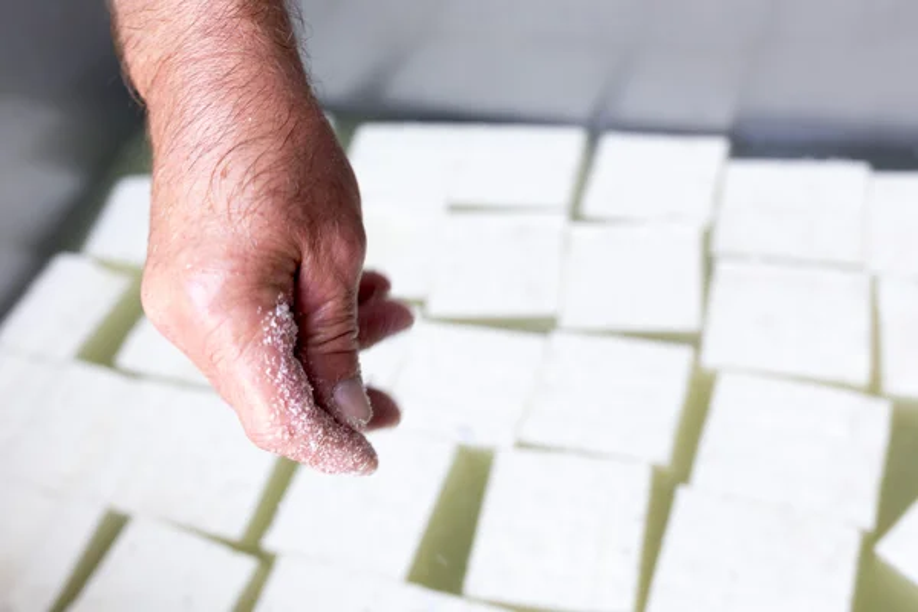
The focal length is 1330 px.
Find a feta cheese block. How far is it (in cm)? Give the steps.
Position in the image: (796, 447)
Edges: (706, 427), (885, 465)
Span in pixels = sqrt((885 - 706)^2 + (465 - 427)^2) = 183 px
Actual span: about 11.2 cm
Distance = focal length * actual span / span in pixels = 1330 * 11.2 / 183 = 81.4 cm
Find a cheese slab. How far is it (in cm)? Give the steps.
Position in the image: (609, 397)
Edges: (530, 404), (687, 390)
Span in pixels = sqrt((687 - 530)^2 + (404 - 390)^2) = 158 px
Actual span: about 10.1 cm
Distance = focal length * actual span / span in pixels = 1330 * 10.1 / 158 = 85.0 cm
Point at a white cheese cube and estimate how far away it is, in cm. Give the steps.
Position in the image: (366, 508)
Edges: (271, 550), (452, 464)
Span in pixels = sqrt((452 - 271)^2 + (550 - 464)^2) = 200 px
Actual span: about 12.4 cm
Distance = focal length * actual span / span in pixels = 1330 * 12.4 / 200 = 82.5 cm
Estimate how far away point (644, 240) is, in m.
0.930
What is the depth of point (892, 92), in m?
0.942
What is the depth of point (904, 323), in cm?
85.7
